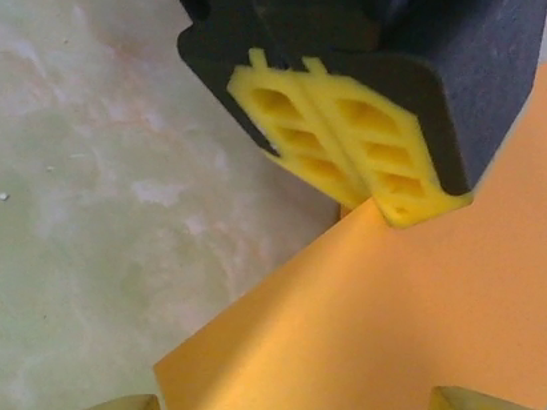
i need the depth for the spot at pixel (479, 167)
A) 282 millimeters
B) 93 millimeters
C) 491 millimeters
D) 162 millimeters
B
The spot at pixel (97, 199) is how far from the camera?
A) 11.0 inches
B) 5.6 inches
B
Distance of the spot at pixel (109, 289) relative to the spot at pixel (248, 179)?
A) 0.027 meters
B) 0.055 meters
B
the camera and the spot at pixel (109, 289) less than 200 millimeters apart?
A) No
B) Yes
B
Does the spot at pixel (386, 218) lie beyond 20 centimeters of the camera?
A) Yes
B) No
B
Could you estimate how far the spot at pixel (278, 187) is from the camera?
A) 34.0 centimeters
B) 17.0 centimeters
B
